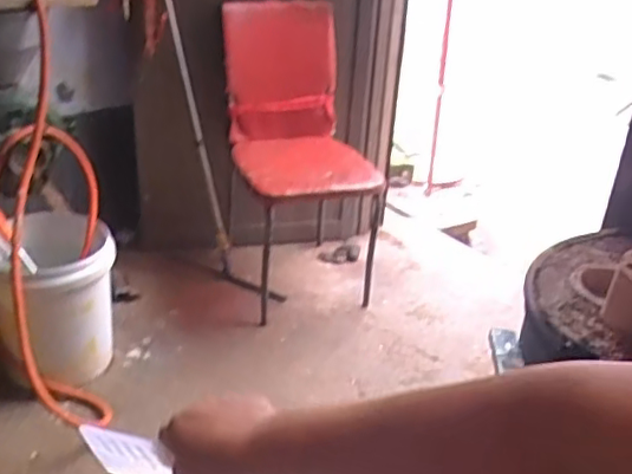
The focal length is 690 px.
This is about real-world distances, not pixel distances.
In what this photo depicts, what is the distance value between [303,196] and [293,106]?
0.402 m

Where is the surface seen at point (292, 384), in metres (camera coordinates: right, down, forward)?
(-0.068, 0.427, 2.008)

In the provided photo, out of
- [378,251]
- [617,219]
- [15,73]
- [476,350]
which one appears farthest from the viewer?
[378,251]

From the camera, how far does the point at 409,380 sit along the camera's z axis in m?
1.991

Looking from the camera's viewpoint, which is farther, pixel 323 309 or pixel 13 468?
pixel 323 309

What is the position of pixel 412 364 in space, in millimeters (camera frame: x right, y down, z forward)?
(287, 378, 2041)

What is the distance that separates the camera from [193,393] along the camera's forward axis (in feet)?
6.591

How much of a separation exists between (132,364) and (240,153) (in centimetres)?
71.5

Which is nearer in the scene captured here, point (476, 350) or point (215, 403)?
point (215, 403)

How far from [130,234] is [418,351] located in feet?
3.885

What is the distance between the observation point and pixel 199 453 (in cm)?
45.8

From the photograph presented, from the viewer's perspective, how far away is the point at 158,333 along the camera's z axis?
2.142m

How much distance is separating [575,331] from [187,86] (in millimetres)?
1623

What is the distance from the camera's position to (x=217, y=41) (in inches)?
85.40

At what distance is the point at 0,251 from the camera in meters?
1.793

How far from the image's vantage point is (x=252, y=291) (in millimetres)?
2272

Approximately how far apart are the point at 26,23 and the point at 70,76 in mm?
561

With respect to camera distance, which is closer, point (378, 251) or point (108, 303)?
point (108, 303)

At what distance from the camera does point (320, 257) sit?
2573mm

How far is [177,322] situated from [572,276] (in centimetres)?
134.9

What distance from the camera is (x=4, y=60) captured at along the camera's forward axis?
170.3 centimetres

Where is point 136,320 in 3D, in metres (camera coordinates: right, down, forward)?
(-0.553, 0.259, 2.157)

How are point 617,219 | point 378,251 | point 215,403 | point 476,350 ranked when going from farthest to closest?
point 378,251
point 476,350
point 617,219
point 215,403
